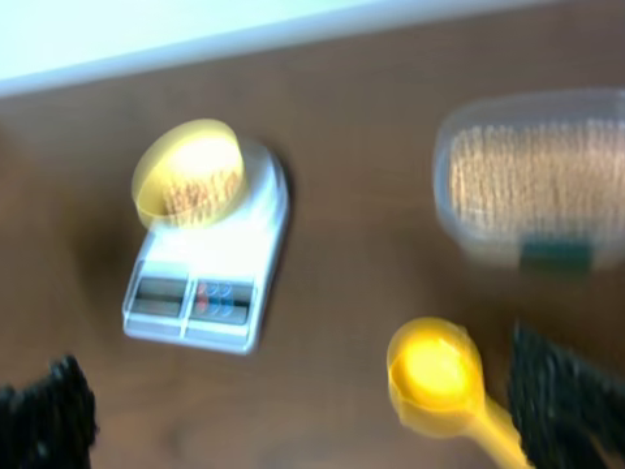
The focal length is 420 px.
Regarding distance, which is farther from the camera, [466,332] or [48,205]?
[48,205]

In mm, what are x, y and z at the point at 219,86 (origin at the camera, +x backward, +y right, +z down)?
(-608, -137, -216)

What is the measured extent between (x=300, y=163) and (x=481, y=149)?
19.9 centimetres

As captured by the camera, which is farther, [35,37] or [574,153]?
[35,37]

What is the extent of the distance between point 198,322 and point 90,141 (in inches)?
16.04

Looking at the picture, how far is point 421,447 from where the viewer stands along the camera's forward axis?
12.21 inches

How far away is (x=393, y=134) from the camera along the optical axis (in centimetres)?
46.8

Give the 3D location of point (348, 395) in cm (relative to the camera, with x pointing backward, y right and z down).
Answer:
(-34.2, 2.8, 12.9)

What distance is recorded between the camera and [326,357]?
1.189ft

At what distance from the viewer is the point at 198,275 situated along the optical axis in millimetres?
417

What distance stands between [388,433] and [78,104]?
2.318ft

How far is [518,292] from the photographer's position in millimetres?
348

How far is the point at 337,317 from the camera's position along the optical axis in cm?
37.8

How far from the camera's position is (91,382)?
412mm

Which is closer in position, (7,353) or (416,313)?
(416,313)

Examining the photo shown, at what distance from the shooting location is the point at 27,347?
1.504 ft

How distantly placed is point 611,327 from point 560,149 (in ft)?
0.456
